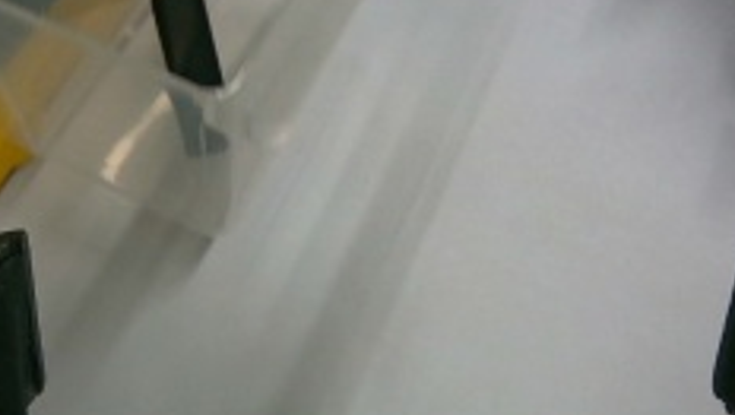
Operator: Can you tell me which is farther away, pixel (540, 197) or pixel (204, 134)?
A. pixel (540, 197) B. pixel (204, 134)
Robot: A
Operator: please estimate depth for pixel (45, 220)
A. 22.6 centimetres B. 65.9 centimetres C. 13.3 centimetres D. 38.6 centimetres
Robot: A
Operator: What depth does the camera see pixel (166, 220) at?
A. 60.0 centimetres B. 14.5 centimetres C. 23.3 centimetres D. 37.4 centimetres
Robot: C
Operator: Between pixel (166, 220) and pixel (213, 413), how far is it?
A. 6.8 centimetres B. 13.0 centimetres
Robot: A
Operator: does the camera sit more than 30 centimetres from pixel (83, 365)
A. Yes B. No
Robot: B
